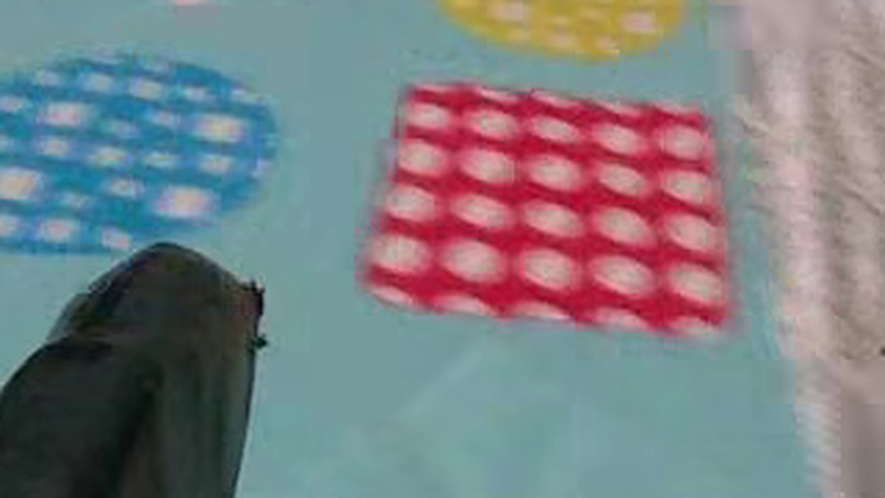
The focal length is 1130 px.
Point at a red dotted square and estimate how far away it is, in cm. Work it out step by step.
Pixel: (532, 203)
Edge pixels: (381, 189), (725, 225)
Size in pixels = sqrt((725 - 381)^2 + (225 - 189)^2) = 346 px
Real size: about 13.8 cm
Distance from the camera = focal length * real size / size in pixels = 1130 * 13.8 / 346 = 45.1 cm
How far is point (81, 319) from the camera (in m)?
0.08
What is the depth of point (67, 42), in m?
0.50
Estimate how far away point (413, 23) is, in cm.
54.3
